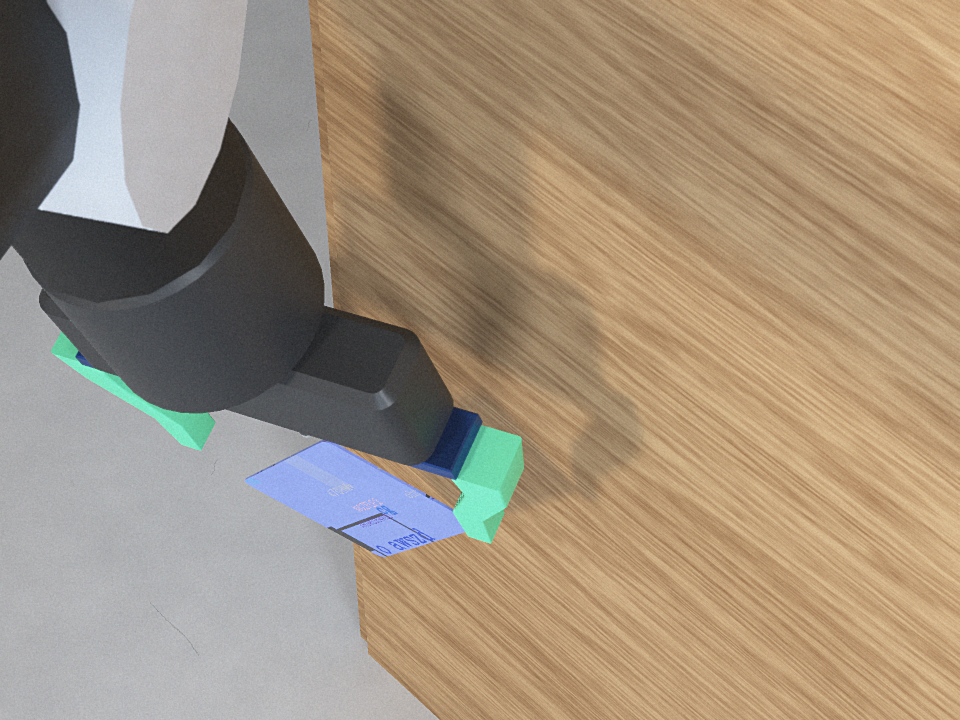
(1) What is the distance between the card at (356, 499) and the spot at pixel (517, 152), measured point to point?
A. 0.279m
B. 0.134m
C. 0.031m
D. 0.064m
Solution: B. 0.134m
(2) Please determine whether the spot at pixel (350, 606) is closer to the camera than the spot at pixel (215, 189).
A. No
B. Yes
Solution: A. No
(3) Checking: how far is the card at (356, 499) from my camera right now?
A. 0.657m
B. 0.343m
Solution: A. 0.657m
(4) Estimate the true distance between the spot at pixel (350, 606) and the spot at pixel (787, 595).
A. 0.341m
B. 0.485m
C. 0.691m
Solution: A. 0.341m
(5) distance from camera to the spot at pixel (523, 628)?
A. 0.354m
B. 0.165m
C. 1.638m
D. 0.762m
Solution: D. 0.762m
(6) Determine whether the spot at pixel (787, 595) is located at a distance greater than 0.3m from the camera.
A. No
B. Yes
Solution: B. Yes
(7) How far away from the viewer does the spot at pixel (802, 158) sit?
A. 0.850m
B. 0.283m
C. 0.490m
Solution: C. 0.490m
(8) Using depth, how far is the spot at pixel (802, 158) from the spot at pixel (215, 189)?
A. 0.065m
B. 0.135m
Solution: B. 0.135m
